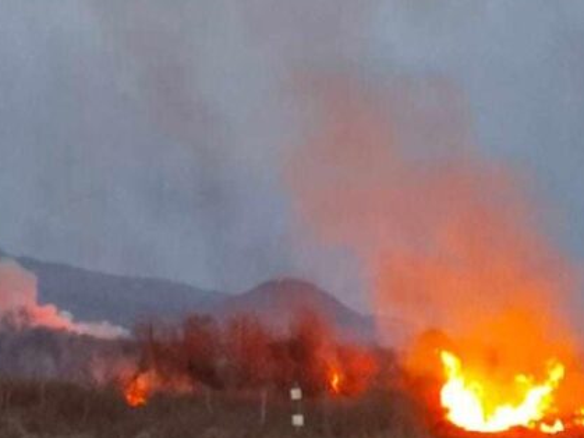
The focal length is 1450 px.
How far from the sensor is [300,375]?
147 feet

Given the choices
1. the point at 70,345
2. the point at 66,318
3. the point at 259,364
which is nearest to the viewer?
the point at 259,364

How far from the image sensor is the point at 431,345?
42325 millimetres

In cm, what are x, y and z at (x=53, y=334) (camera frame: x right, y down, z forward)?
(-922, 446, 5607)

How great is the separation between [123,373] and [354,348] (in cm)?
796

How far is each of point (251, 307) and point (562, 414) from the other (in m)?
14.4

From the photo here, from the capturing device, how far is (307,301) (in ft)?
167

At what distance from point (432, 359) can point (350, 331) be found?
10480mm

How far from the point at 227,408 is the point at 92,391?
3767 millimetres

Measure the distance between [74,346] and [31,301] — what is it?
10.1 metres

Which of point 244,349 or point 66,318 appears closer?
point 244,349

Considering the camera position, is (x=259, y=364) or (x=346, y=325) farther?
(x=346, y=325)

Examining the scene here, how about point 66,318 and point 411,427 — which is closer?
point 411,427

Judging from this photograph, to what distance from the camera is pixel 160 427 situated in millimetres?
35184

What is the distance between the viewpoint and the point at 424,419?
3797cm

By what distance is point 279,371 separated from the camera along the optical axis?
4447cm

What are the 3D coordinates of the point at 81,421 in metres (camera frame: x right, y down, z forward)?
(-5.29, 5.10, 36.53)

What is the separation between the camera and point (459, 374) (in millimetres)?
40750

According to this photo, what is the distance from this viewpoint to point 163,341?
150ft

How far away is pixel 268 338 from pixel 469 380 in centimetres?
756

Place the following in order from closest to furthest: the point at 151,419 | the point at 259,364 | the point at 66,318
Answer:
the point at 151,419 < the point at 259,364 < the point at 66,318

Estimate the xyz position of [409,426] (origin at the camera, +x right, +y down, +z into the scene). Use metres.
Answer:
(2.95, 5.23, 37.14)

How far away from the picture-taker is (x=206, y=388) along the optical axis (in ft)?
140
